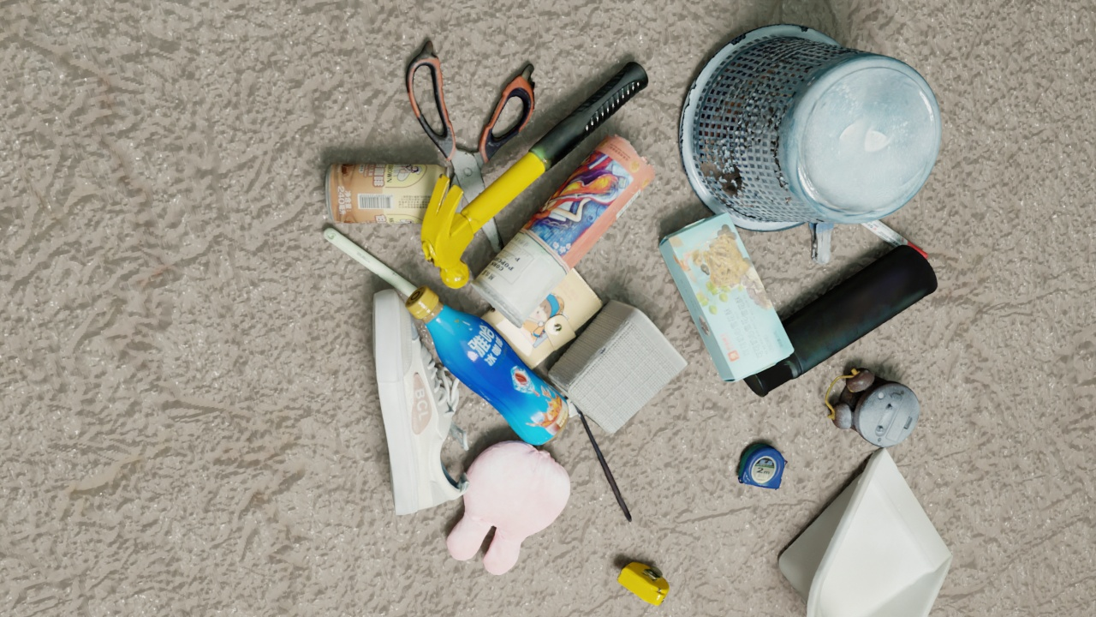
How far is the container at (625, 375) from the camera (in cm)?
85.4
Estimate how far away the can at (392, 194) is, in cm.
77.4
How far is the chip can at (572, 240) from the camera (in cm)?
81.6
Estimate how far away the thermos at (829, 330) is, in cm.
91.9
